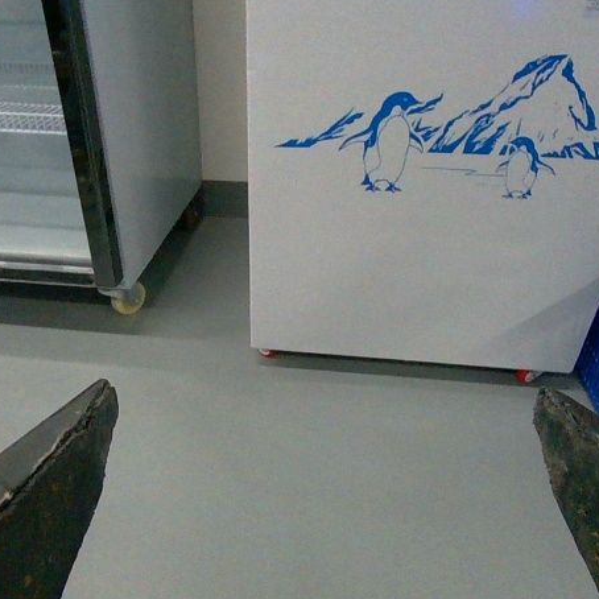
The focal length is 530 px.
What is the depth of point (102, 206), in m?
0.774
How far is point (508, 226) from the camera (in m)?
0.697
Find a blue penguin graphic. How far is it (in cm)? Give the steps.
Position in the image: (388, 139)
Edges: (361, 184), (411, 95)
Apparent size = √((411 - 361)² + (184 - 95)²) = 102 px
Physical size ≈ 12.2 cm
Depth = focal length × physical size / apparent size = 530 × 12.2 / 102 = 63.4 cm
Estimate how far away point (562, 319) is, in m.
0.771
